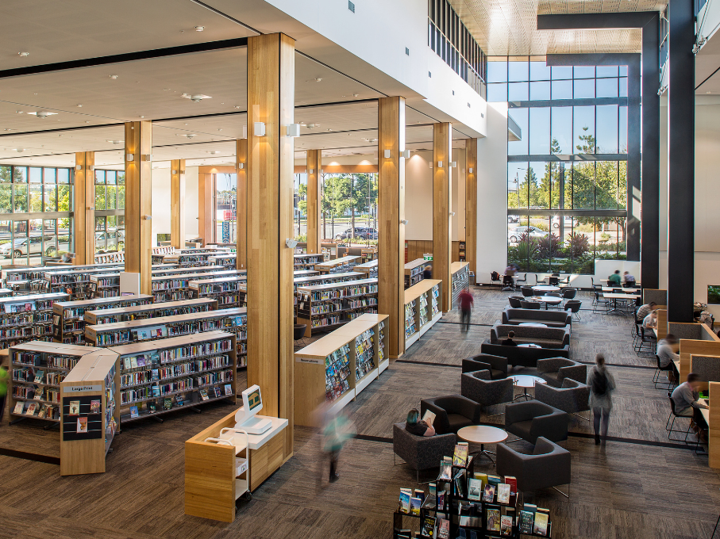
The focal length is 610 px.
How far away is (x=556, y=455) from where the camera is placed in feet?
23.2

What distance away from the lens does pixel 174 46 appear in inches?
352

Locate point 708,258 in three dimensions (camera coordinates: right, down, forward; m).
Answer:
(10.64, -0.35, 18.98)

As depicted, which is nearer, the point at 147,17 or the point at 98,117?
the point at 147,17

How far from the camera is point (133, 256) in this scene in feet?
53.6

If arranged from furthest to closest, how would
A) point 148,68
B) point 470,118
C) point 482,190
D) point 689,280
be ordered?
point 482,190, point 470,118, point 689,280, point 148,68

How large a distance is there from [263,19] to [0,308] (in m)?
10.5

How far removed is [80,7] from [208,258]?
1873cm

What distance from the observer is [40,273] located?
19.4 m

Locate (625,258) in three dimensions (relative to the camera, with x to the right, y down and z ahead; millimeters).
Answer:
(10439, -451, 24323)

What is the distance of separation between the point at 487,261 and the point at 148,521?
2078 centimetres

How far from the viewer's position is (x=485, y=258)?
25.7 m

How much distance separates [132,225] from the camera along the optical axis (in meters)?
16.3

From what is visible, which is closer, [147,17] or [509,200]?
[147,17]

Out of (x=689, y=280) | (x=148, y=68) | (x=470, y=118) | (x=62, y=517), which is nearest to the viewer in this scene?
(x=62, y=517)

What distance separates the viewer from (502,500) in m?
5.71

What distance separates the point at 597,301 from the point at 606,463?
14725 millimetres

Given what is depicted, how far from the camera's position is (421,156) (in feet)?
97.6

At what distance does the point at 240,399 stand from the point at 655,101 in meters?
16.2

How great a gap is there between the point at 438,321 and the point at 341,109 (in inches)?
267

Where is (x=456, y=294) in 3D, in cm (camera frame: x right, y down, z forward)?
(338, 88, 2153)

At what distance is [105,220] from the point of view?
32895 mm

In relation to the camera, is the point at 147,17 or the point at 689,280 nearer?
the point at 147,17
